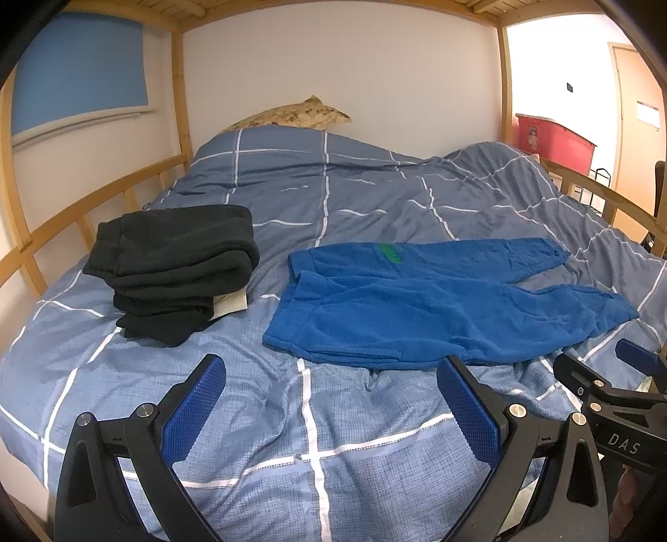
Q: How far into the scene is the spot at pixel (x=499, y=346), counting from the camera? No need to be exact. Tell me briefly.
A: 26 centimeters, roughly.
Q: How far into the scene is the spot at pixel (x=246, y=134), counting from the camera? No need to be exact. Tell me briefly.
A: 81 centimeters, roughly.
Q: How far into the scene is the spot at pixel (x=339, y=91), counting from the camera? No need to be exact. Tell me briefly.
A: 104 centimeters, roughly.
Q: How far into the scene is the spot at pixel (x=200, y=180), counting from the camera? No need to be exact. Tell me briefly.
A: 83 centimeters, roughly.
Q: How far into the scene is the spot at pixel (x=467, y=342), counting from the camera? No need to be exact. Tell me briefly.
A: 26 centimeters, roughly.
